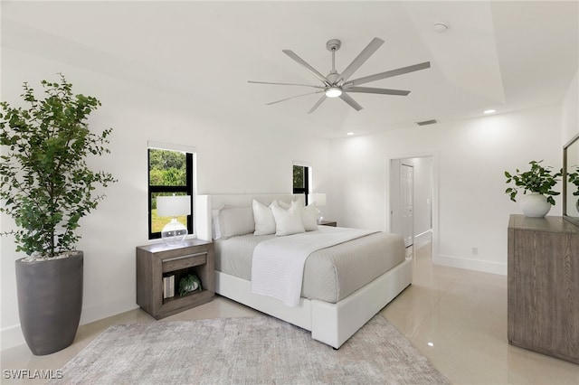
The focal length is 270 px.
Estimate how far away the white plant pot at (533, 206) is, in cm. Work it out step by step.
Edges: (519, 205), (552, 205)
True span ≈ 34.7 cm
Span in the image = 552 - 519 = 33 px
Distance = focal length × true span / span in the image = 270 × 34.7 / 33 = 283.9 cm
